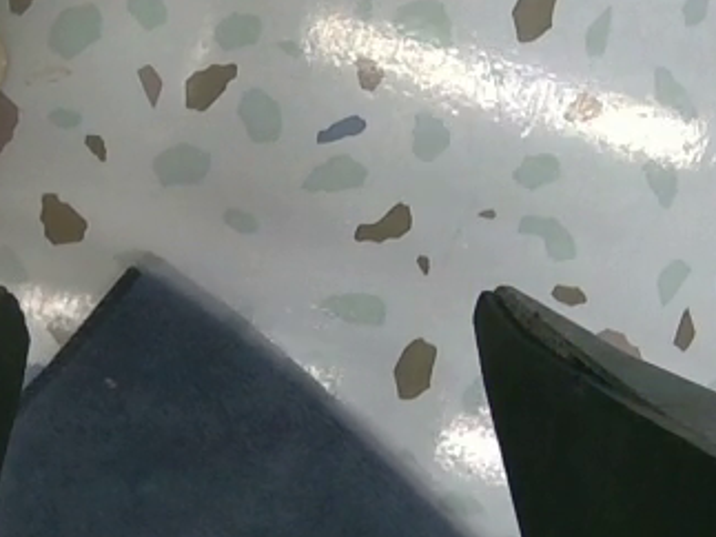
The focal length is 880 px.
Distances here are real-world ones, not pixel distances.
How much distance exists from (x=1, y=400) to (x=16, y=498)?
0.176m

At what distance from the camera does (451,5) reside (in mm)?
272

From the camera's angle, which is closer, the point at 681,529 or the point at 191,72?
the point at 681,529

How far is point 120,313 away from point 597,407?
7.78 inches

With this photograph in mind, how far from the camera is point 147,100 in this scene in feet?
0.924

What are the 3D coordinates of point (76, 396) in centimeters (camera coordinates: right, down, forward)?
(-9.1, 4.1, 27.8)

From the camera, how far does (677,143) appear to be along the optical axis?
0.274 meters

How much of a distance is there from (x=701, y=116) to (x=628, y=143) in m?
0.022

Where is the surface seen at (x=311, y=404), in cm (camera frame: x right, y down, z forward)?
(-1.5, 4.3, 28.3)

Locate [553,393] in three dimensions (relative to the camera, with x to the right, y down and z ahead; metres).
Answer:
(0.025, 0.016, 0.120)

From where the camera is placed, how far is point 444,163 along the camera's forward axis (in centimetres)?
27.9

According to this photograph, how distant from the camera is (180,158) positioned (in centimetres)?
28.4

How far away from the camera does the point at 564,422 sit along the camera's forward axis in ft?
0.380

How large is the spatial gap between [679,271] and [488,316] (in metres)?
0.150

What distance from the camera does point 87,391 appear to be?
0.277m

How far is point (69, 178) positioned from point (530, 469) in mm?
207

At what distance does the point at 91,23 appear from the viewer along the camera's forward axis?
10.98 inches

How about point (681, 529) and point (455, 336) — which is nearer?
point (681, 529)

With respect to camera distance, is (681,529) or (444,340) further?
(444,340)

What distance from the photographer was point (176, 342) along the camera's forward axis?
0.904 ft

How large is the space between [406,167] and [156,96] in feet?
0.281
